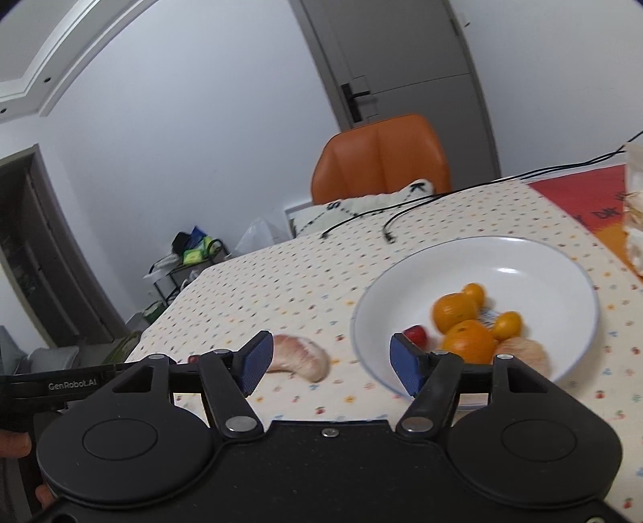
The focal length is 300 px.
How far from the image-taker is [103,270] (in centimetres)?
218.2

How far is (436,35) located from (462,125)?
1.825 feet

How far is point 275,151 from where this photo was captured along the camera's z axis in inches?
65.47

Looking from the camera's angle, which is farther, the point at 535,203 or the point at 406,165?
the point at 406,165

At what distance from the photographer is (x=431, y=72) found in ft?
4.386

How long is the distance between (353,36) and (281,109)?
599 mm

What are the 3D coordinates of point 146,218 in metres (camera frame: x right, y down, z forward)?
(-1.391, -0.365, 1.943)

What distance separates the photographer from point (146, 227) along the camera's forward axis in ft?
6.502

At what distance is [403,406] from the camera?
0.197 meters

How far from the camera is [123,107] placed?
1.544 m

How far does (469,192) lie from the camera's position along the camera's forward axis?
0.496m

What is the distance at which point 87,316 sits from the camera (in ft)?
7.228

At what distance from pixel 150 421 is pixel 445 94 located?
179.4 cm

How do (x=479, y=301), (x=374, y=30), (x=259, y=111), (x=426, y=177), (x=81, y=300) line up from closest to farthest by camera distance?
(x=479, y=301)
(x=426, y=177)
(x=374, y=30)
(x=259, y=111)
(x=81, y=300)

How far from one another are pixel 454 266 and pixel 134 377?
0.286 metres

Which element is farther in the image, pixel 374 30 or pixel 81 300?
pixel 81 300

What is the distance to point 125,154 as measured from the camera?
1.716m

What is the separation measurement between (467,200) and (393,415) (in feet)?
1.327

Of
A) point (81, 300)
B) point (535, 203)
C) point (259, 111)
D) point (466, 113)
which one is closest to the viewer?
point (535, 203)

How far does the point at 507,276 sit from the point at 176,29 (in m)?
2.183

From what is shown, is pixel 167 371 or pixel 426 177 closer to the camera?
pixel 167 371

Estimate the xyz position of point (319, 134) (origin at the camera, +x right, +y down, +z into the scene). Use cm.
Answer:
(-6.2, -74.7, 159.6)

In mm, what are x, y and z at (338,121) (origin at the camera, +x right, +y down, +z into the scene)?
(44, -805, 1534)
